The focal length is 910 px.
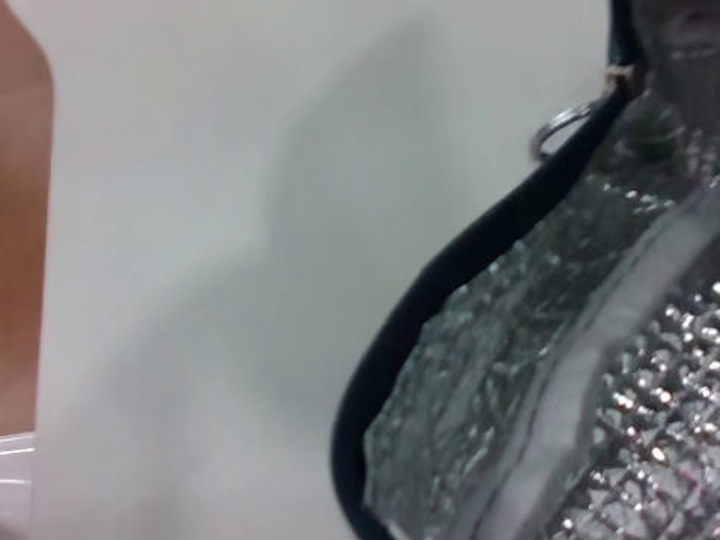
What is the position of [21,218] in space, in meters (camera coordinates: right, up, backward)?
(-0.472, 0.071, -1.291)

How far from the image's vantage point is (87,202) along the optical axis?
28.7cm

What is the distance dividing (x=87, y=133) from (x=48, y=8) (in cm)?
5.2

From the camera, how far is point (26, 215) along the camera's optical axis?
129.0cm

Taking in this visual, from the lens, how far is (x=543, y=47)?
28.9cm

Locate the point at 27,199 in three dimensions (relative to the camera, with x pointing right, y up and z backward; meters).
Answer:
(-0.466, 0.099, -1.299)

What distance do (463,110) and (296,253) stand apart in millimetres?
68

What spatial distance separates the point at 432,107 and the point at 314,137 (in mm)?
37

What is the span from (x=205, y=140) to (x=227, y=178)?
0.016 metres

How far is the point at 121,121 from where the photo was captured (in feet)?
0.970

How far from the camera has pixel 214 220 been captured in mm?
279

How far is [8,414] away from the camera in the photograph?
118.2 centimetres

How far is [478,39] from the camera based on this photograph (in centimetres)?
29.0

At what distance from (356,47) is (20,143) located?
116.0cm

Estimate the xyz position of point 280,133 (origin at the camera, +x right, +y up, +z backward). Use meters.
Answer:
(-0.025, 0.043, -0.286)

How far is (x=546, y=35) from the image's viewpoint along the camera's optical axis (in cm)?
29.1

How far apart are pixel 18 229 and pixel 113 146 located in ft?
3.506

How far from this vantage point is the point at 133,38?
307 millimetres
